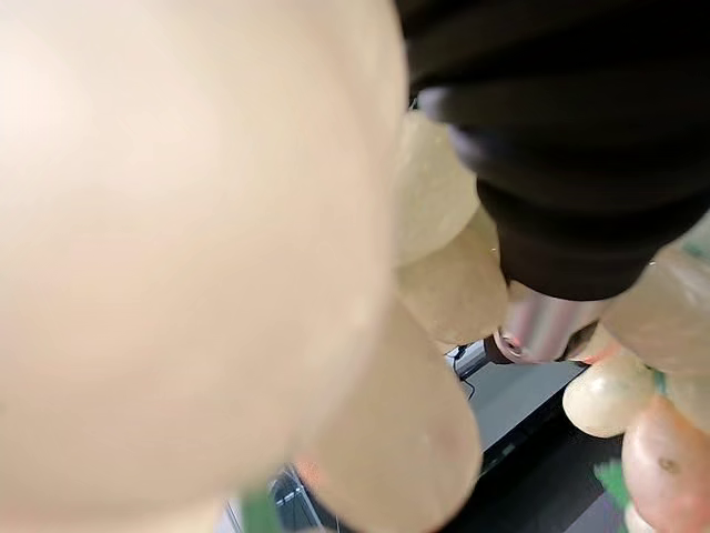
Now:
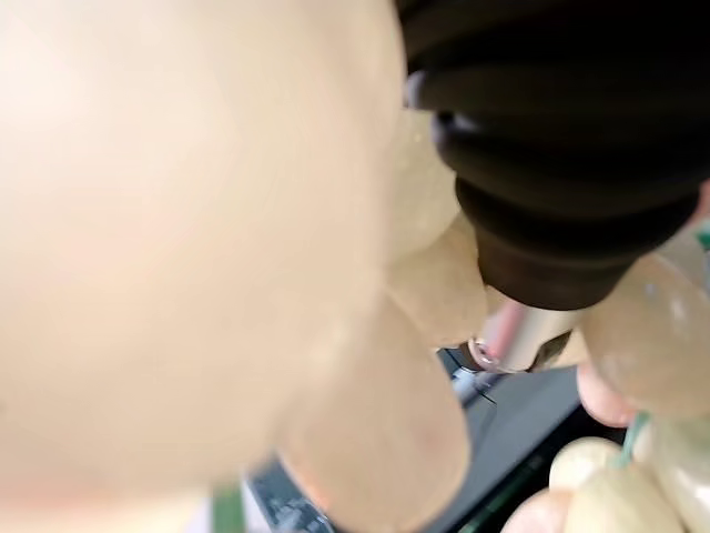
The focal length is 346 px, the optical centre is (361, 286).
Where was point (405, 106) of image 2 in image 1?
moved
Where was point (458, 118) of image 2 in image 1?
on the gripper
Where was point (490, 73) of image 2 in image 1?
on the gripper
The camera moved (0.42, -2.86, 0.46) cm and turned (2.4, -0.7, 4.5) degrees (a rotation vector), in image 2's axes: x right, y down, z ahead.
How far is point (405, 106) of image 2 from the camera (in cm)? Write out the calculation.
Same point in image 1: it moved, so can't triangulate
Depth ≈ 7.0 cm
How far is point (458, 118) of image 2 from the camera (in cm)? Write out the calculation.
Same point in image 1: it moves with the camera, so can't triangulate
Depth ≈ 6.6 cm
